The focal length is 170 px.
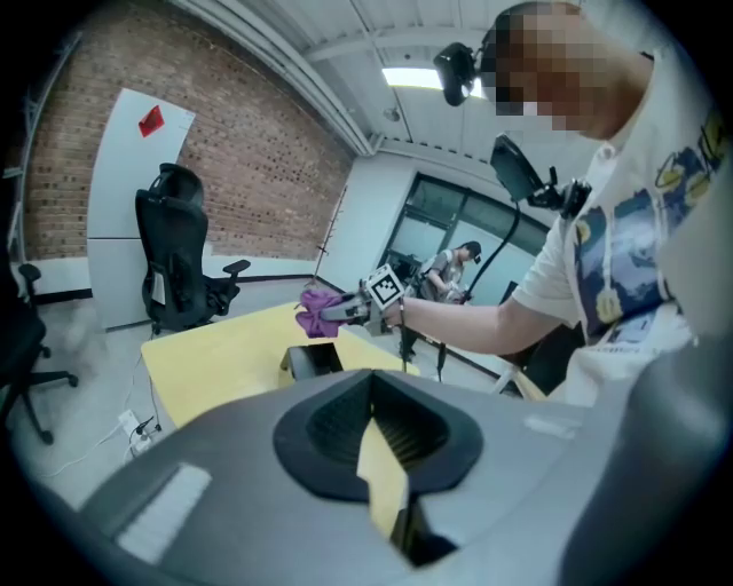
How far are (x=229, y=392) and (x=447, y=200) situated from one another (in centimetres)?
327.2

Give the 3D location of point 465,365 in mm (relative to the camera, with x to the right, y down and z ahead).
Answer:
(1526, 1232, 2358)

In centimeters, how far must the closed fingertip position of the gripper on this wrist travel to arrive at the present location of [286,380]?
36.0

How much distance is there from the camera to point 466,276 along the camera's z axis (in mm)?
2546

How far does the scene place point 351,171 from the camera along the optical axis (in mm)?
2799

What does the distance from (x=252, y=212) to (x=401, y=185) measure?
219.1 centimetres

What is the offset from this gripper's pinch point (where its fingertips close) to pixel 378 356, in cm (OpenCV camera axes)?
(3.2, 20.4, 50.3)

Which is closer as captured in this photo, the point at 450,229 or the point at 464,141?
the point at 464,141

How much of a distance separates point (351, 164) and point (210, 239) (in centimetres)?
252.2

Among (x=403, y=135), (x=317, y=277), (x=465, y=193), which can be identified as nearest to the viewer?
(x=403, y=135)

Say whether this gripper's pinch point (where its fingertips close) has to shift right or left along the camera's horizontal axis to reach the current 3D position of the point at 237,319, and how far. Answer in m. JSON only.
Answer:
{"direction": "left", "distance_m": 0.416}

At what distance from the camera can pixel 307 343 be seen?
1.711 ft

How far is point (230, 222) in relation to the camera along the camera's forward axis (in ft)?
5.105

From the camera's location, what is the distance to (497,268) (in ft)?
7.738

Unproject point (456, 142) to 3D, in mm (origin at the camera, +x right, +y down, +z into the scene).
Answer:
(1210, -1975, 1800)

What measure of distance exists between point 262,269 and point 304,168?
1.512 m

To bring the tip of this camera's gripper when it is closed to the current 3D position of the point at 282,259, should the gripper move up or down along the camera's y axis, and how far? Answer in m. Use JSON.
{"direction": "up", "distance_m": 0.476}

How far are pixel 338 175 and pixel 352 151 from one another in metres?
0.536

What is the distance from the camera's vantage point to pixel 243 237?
1774 millimetres

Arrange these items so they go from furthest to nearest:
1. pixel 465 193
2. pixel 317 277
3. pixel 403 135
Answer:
pixel 317 277, pixel 465 193, pixel 403 135

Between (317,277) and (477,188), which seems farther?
(317,277)

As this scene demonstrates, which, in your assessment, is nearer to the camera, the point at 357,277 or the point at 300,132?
the point at 300,132

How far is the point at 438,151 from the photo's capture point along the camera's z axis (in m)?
2.131

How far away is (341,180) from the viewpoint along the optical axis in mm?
2730

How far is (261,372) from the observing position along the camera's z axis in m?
0.348

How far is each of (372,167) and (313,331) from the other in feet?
10.356

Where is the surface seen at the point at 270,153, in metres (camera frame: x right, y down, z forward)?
(-1.097, -1.514, 1.529)
